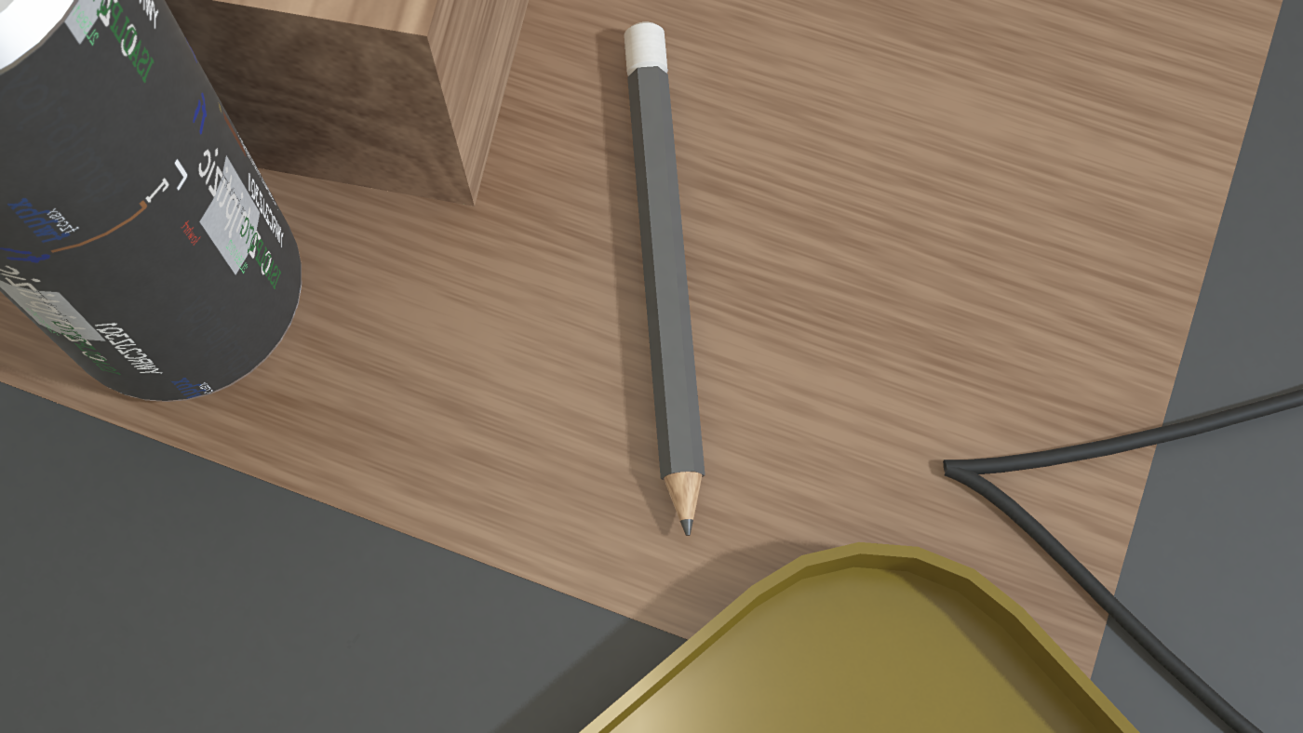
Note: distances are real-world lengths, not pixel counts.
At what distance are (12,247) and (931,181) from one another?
0.629 ft

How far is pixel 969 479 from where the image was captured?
321 millimetres

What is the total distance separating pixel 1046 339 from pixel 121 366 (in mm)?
191

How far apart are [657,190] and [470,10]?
2.24 inches

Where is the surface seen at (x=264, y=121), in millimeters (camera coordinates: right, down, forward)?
(-81, -51, 328)

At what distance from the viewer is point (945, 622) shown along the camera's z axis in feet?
1.021

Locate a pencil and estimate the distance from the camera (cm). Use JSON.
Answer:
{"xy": [664, 270], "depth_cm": 33.2}

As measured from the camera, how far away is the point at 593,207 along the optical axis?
34.7cm

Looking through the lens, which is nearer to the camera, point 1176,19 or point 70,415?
point 70,415

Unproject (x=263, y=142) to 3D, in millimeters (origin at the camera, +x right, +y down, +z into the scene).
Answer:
(-84, -48, 338)

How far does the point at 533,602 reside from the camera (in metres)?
0.317

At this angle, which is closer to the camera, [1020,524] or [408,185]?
[1020,524]

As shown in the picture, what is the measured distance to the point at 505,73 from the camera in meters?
0.354

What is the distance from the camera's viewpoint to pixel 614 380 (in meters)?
0.333

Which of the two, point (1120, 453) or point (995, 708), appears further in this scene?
point (1120, 453)

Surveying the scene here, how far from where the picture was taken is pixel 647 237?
336 millimetres

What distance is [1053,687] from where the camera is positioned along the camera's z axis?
30.7cm

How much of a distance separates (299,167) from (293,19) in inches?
2.60
